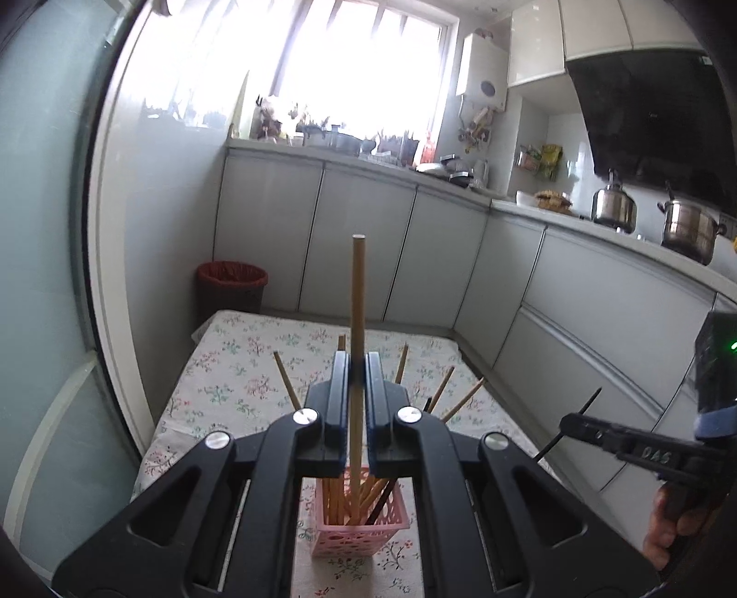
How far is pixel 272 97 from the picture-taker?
138.7 centimetres

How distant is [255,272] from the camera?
3.342 ft

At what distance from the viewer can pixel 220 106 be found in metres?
0.696

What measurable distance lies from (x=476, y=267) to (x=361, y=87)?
1314mm

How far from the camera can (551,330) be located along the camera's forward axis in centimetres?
81.3

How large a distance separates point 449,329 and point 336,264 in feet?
2.299

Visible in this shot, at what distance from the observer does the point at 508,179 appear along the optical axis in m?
1.442

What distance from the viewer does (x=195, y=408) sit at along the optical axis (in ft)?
1.106

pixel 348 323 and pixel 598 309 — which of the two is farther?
pixel 348 323

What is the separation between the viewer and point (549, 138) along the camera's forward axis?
1.350m

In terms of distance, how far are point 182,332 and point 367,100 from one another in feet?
5.367

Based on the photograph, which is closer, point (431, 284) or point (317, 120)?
point (431, 284)

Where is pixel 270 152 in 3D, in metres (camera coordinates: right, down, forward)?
(-0.329, -0.525, 0.961)

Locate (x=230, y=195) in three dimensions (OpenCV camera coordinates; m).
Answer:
(-0.494, -0.371, 0.990)

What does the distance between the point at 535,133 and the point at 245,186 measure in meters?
1.737

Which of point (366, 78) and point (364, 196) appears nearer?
point (364, 196)

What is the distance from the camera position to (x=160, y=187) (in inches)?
19.06
